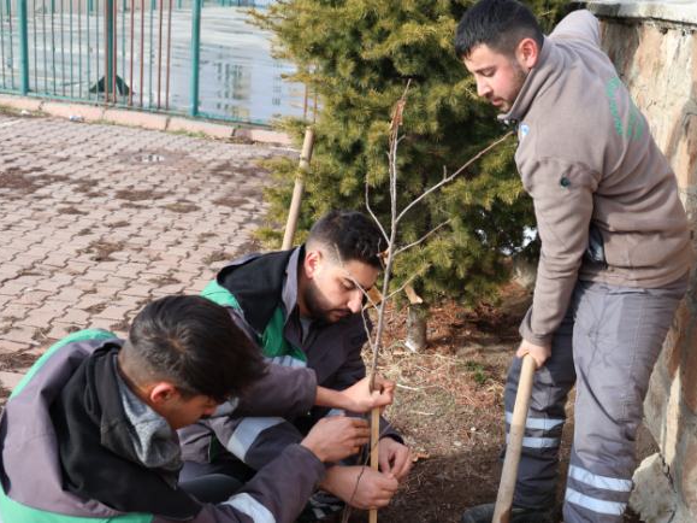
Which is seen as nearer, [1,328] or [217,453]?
[217,453]

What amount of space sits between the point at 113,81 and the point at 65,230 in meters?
5.16

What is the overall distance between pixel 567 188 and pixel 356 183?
1733 millimetres

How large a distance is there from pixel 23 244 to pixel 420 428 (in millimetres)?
3588

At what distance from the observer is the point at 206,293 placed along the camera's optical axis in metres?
2.71

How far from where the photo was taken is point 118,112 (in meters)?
10.5

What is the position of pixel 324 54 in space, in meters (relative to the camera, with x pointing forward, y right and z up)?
(4.06, -0.13, 1.10)

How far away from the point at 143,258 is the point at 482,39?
386 cm

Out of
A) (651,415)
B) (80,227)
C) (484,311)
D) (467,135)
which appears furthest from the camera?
(80,227)

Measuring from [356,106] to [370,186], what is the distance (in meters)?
0.44

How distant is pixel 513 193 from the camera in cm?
368

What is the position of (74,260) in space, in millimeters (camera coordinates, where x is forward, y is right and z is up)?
(5566, -2016, 4)

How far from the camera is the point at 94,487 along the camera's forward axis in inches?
67.4

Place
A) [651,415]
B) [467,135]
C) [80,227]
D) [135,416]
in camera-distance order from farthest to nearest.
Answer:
[80,227] → [467,135] → [651,415] → [135,416]

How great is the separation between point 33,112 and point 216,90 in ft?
12.0

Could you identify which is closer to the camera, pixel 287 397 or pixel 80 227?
pixel 287 397

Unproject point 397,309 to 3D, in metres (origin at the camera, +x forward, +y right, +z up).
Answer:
(4.28, 0.28, -0.27)

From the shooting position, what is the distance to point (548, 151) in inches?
95.5

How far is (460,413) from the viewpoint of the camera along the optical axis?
3996 millimetres

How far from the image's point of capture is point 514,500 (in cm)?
311

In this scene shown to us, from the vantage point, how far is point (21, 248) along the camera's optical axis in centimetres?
569

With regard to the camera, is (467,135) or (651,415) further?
(467,135)

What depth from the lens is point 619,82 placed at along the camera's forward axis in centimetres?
266
